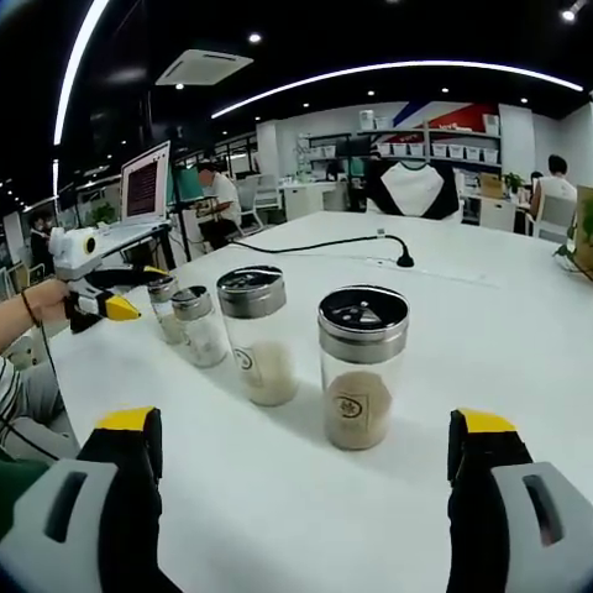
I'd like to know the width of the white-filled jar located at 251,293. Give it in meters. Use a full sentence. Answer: Side to side, the width of the white-filled jar located at 251,293 is about 0.046 m.
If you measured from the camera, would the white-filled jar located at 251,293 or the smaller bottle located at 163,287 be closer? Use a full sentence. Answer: Depth-wise, of the white-filled jar located at 251,293 and the smaller bottle located at 163,287, the nearer is the white-filled jar.
